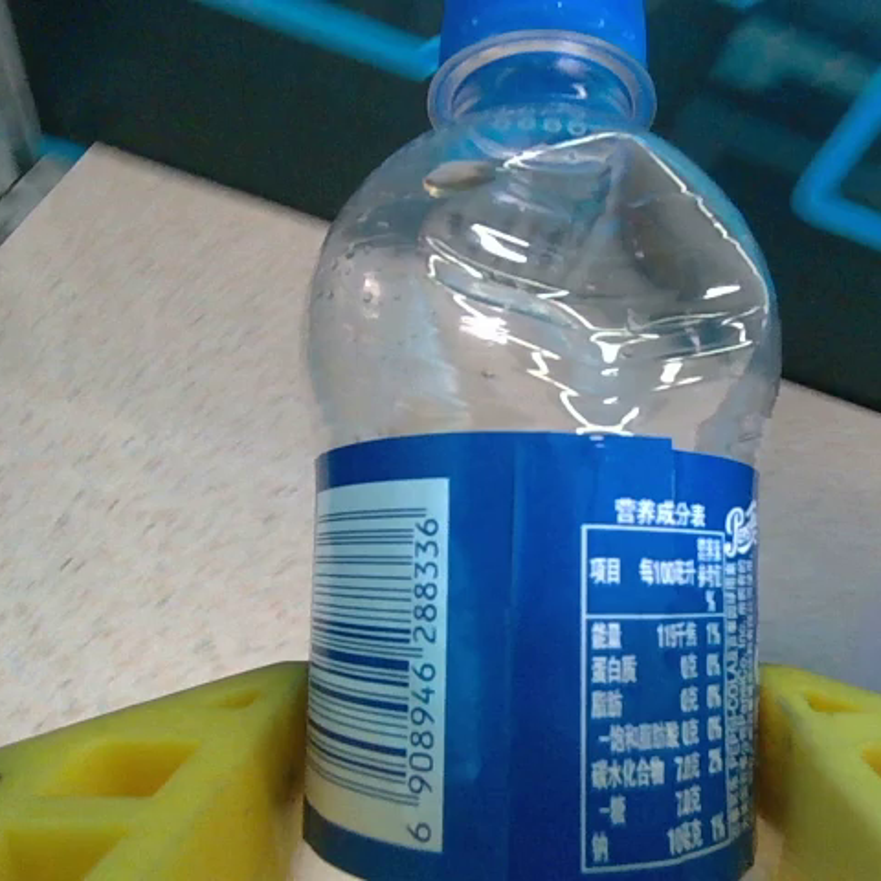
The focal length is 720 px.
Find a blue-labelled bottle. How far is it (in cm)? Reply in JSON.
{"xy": [544, 320], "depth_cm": 7.8}
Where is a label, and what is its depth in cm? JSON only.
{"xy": [536, 656], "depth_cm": 6.3}
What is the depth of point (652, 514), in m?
0.068
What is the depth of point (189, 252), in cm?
49.1
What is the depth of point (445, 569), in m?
0.066
